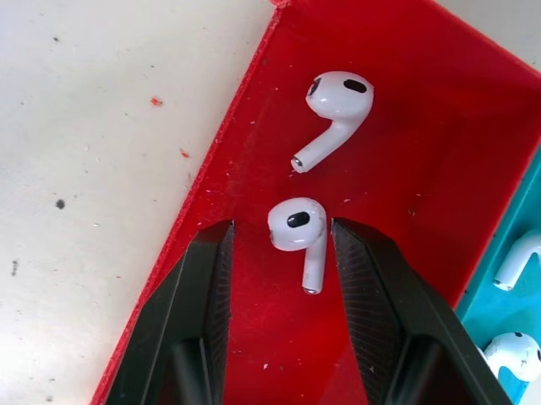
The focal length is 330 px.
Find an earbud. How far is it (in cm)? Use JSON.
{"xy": [297, 221], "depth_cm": 10.6}
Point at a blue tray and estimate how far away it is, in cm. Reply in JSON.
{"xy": [489, 311], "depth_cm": 13.6}
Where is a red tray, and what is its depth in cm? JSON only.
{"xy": [431, 169], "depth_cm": 12.2}
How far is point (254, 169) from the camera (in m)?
0.114
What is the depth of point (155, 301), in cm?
6.5
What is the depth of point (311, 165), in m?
0.111
